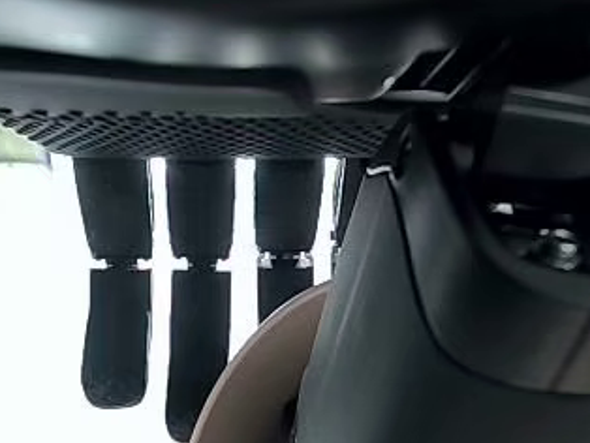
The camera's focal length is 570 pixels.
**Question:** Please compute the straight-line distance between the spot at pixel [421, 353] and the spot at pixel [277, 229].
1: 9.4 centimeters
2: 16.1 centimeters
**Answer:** 1

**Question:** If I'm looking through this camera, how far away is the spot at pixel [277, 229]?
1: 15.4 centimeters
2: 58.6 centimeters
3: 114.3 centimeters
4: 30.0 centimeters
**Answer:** 1

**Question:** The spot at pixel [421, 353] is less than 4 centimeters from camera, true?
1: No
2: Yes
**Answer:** 1

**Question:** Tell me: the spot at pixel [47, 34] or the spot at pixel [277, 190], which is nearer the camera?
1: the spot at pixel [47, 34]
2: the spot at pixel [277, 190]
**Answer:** 1

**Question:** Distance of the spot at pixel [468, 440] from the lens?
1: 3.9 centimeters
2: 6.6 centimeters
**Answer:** 2

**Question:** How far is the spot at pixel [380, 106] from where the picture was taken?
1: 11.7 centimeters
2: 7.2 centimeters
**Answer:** 2

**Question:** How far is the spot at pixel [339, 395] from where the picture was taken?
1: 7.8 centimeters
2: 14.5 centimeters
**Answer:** 1

